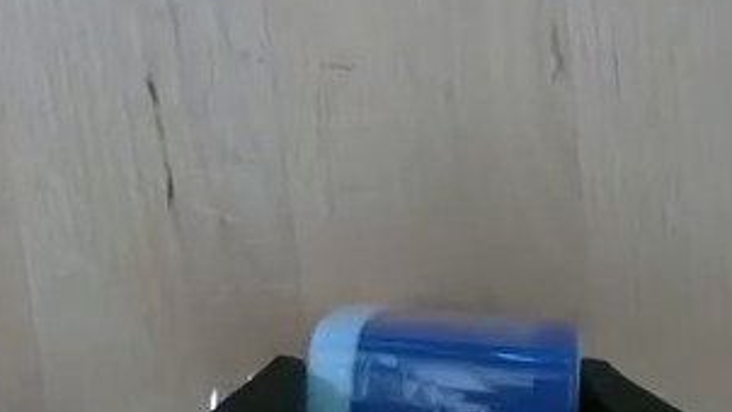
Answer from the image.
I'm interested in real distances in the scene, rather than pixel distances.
- Compute the norm of the vector from the spot at x=452, y=64 to the spot at x=212, y=357.
- I'd say 61 mm.
- How far is the spot at x=558, y=255 from me, looking through this camera?
- Maybe 123 mm.
- How far away does the spot at x=645, y=318 sit from the point where this was shot?
- The spot at x=645, y=318 sits about 123 mm away.
- The spot at x=452, y=64 — depth?
- About 124 mm from the camera.
